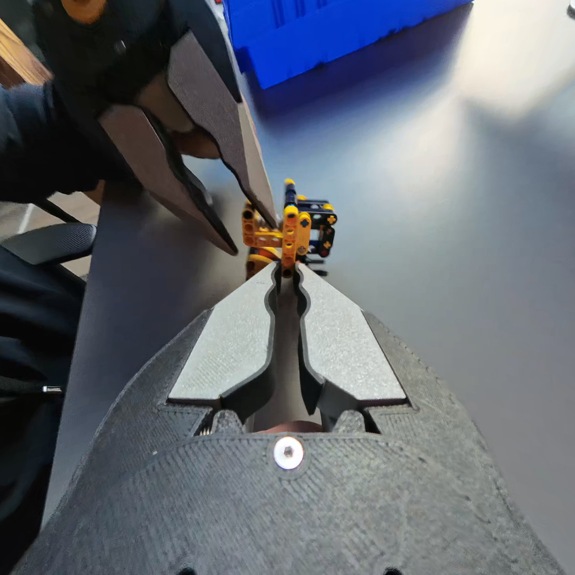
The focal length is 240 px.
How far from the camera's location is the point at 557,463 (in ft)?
0.362

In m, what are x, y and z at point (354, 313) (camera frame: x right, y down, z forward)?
(0.026, 0.010, 0.094)

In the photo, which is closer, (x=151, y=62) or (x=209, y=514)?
(x=209, y=514)

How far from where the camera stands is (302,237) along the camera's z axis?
0.447ft

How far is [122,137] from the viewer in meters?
0.134

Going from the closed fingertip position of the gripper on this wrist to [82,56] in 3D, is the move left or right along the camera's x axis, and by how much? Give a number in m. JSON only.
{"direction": "left", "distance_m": 0.106}

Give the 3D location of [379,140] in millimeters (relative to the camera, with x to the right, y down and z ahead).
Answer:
(86, -138, 226)

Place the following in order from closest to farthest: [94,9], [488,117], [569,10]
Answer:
[94,9]
[488,117]
[569,10]

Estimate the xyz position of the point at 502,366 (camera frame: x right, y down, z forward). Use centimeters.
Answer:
(11.7, 4.3, 13.1)

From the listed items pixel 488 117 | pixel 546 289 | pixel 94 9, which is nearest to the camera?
pixel 94 9

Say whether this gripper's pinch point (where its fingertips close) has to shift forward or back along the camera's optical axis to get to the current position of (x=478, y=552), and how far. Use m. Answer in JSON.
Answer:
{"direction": "back", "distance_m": 0.114}

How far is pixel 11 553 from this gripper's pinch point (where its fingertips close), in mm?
395

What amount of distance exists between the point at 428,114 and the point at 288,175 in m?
0.140

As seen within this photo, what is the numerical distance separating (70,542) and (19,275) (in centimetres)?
34.2

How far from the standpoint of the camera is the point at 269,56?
281 mm

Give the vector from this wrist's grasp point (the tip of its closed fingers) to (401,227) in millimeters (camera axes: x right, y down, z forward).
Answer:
(86, -31, 29)

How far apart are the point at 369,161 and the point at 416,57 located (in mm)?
160

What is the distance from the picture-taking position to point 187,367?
0.072 m

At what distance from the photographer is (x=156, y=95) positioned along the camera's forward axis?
144mm

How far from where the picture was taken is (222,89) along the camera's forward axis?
0.405 feet

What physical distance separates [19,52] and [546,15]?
46.27 inches

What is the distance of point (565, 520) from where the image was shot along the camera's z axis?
103 mm

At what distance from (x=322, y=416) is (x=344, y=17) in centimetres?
39.5

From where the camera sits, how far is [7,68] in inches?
25.01

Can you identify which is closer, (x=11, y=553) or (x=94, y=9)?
(x=94, y=9)

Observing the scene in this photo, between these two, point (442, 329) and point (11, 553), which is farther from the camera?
point (11, 553)

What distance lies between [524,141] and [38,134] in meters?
0.458
